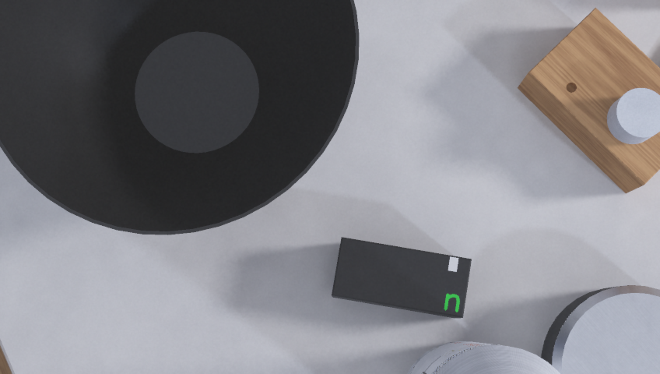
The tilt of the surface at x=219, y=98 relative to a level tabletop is 0°.
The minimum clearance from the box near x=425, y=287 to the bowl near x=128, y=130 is 2 in.
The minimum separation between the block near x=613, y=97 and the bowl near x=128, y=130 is 4 in.
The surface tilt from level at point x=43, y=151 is 63°.
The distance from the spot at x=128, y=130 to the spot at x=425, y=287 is 7 in.
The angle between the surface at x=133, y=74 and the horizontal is 49°.
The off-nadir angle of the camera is 9°.
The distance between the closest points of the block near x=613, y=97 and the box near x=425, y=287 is 4 in.
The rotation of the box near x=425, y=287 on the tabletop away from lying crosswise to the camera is 10°.
